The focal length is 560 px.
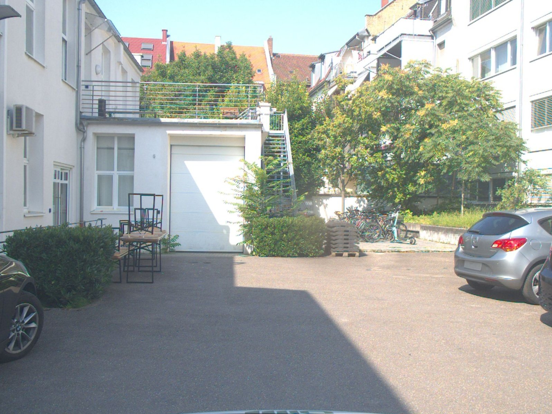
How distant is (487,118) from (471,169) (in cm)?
223

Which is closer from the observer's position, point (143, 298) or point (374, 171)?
point (143, 298)

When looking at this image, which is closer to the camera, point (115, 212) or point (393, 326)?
point (393, 326)

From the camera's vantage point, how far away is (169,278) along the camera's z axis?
1075cm

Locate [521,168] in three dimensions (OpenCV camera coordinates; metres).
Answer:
(10.94, -1.65, 25.12)

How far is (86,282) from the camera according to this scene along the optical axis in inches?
308

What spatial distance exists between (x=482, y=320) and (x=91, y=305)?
5.33 m

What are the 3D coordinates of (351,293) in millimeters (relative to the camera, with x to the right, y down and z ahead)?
(1281, 1389, 9471)

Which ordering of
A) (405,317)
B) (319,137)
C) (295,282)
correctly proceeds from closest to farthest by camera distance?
(405,317), (295,282), (319,137)

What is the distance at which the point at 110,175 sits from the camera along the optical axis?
1779cm

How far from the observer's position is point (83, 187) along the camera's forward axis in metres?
17.2

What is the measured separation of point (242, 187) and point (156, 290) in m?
9.35

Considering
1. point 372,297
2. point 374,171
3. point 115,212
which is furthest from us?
point 374,171

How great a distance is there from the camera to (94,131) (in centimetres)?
1734

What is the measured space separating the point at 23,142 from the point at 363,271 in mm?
8406

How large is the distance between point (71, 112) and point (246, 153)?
545 cm

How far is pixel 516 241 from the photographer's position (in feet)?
29.4

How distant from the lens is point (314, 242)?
1602 cm

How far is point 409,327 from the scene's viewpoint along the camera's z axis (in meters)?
7.04

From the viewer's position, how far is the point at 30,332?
5.10 m

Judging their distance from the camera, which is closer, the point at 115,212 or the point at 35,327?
the point at 35,327

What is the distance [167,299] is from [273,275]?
3672 millimetres

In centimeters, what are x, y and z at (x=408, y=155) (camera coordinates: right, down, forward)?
(573, -212, 2427)
